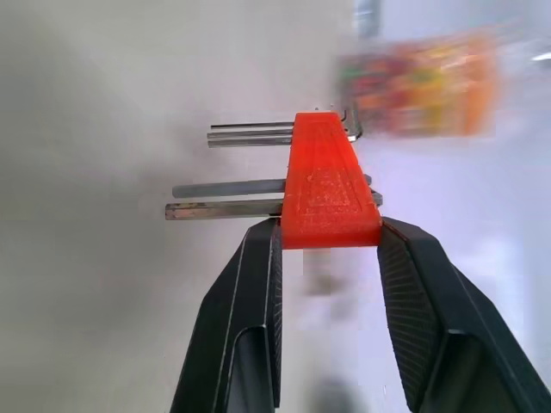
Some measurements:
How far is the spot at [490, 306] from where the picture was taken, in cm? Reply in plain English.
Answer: The depth of the spot at [490, 306] is 6.3 centimeters.
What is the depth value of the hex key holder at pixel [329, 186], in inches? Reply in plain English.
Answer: Seen from the camera, the hex key holder at pixel [329, 186] lies at a depth of 3.9 inches.
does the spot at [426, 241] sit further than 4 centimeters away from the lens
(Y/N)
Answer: Y
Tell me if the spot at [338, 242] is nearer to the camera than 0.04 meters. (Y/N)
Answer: N
